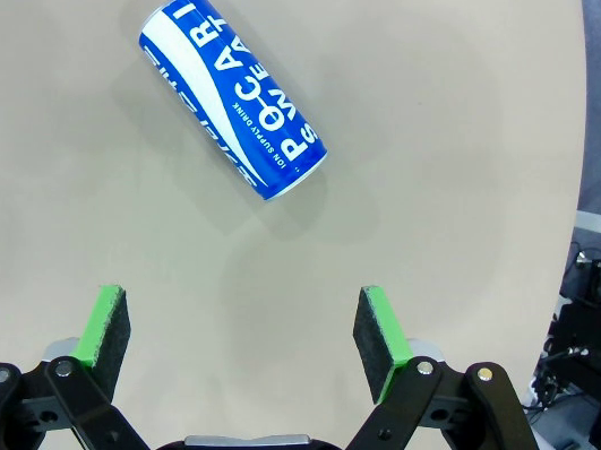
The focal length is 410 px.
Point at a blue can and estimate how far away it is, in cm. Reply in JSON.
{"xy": [200, 57], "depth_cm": 22.4}
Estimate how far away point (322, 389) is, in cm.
29.5
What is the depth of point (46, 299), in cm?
28.1
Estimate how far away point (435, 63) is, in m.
0.28
